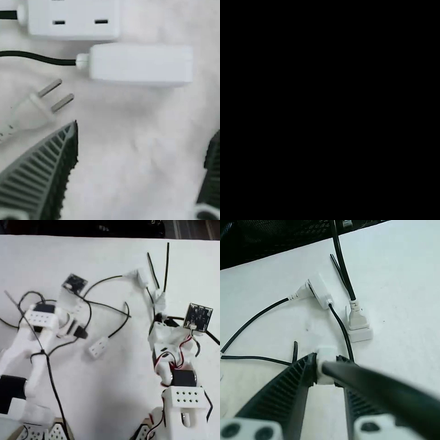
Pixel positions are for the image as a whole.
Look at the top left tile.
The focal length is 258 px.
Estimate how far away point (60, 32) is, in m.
0.124
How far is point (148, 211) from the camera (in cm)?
15.5
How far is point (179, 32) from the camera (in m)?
0.134
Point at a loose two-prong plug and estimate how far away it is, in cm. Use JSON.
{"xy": [33, 112], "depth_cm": 13.6}
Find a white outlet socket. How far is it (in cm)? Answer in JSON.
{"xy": [73, 17], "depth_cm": 12.3}
